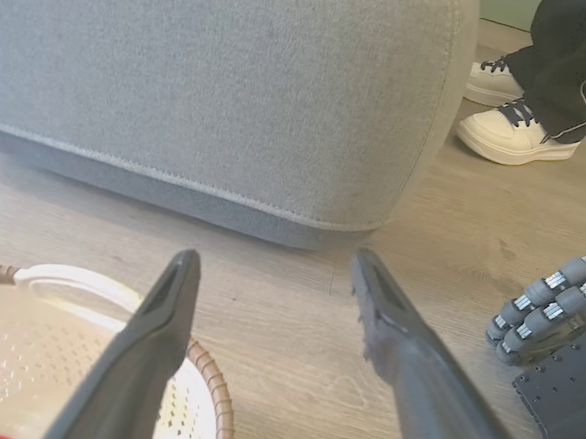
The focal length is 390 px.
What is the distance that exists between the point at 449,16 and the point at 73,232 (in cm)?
45.3

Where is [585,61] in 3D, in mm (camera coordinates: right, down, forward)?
(503, -272, 654)

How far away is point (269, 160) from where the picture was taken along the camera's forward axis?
0.343 m

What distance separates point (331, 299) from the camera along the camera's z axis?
1.545 ft

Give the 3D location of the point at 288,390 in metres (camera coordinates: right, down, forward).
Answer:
(-0.005, 0.171, 0.387)

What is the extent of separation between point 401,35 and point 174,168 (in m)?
0.235

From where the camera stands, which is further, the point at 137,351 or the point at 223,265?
the point at 223,265

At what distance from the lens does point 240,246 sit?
19.73 inches

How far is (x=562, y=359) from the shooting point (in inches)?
13.64

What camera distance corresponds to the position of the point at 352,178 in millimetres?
341

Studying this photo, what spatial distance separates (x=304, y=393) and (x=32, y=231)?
1.201ft

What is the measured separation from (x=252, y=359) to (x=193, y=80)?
0.275 m

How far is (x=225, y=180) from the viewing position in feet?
1.221

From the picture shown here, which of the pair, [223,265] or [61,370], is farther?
[223,265]

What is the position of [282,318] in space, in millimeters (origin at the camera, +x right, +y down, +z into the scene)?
(-12, 113, 441)

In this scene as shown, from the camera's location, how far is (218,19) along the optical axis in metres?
0.276

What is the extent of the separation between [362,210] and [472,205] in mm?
378

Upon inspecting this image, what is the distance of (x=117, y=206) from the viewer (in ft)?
1.654

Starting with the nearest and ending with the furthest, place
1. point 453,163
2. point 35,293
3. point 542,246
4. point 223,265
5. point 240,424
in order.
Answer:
point 35,293 < point 240,424 < point 223,265 < point 542,246 < point 453,163

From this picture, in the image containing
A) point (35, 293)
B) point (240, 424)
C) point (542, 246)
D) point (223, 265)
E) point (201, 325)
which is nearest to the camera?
point (35, 293)

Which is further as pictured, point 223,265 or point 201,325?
point 223,265

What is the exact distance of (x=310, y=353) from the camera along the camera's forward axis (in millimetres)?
419

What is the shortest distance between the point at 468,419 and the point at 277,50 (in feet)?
0.885
